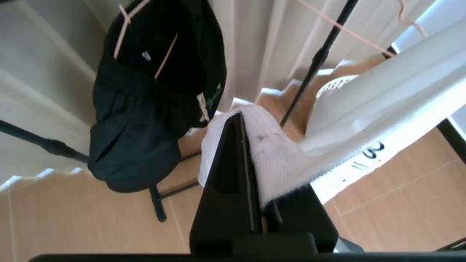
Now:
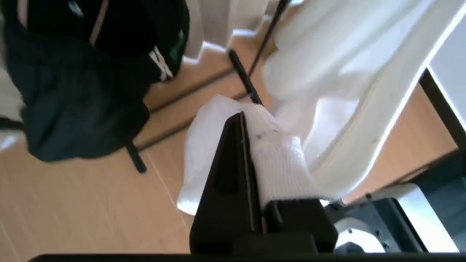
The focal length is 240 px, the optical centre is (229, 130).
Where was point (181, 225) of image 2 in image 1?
out of view
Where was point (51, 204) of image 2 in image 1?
[68, 244]
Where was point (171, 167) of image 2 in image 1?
[191, 217]
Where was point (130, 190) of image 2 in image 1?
[147, 237]
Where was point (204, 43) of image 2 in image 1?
[235, 99]
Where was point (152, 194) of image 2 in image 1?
[169, 244]
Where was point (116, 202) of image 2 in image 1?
[132, 249]
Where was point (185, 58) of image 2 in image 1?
[217, 112]
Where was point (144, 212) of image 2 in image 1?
out of view
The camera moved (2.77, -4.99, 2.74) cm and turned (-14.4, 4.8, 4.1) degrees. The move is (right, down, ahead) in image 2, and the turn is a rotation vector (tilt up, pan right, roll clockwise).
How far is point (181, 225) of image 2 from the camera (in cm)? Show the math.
Same point in image 1: out of view, so can't triangulate
Depth by eye ≈ 128.5 cm
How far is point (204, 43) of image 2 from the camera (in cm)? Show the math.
Same point in image 1: (235, 99)
Lens distortion: small
Corrected for the turn = (235, 99) rotated by (14.4, -4.8, -4.1) degrees = (210, 34)
Parallax in y = 34 - 43 = -9 px, too small to triangulate
Depth by eye ≈ 137.7 cm
